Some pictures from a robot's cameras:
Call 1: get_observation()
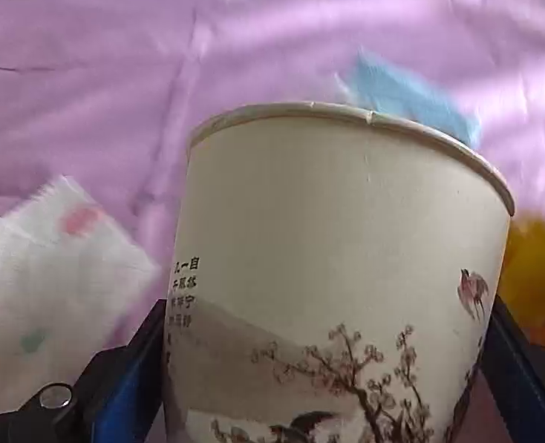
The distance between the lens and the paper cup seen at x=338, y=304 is 8 centimeters.
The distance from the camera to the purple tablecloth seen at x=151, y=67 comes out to 27 centimeters.
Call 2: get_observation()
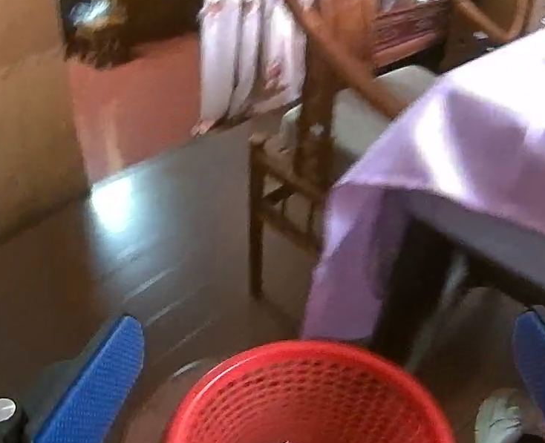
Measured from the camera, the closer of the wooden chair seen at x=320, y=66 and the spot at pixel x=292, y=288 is the wooden chair seen at x=320, y=66.
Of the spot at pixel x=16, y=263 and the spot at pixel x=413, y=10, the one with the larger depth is the spot at pixel x=413, y=10.
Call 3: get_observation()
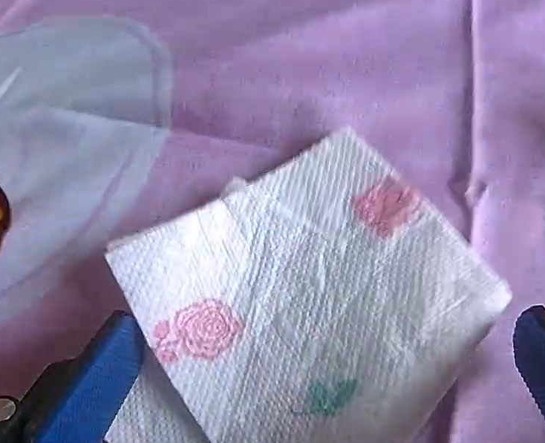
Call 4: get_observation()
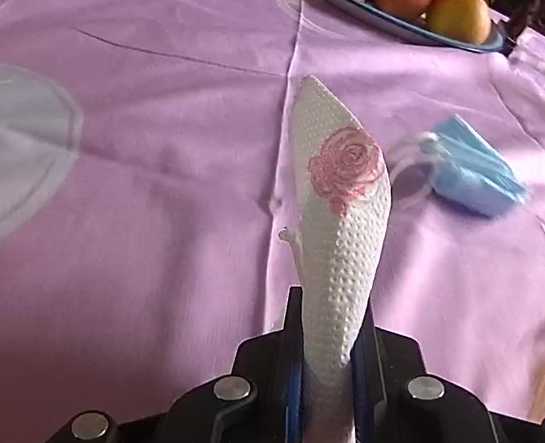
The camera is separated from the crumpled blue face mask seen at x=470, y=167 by 25 centimeters.
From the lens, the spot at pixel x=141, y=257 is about 19 centimeters away.
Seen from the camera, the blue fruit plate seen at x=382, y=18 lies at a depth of 44 centimeters.
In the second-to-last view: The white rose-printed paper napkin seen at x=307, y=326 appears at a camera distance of 12 centimeters.
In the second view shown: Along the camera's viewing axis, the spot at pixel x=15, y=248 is 126 centimeters out.
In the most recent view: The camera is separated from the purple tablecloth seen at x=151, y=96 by 26 centimeters.
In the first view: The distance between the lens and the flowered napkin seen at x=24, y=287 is 16 centimeters.
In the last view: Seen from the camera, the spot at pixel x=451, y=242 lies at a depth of 25 centimeters.
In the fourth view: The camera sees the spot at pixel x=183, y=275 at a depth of 19 centimeters.
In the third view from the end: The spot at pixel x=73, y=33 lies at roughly 290 centimeters from the camera.
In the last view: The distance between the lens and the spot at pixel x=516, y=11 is 55 centimeters.
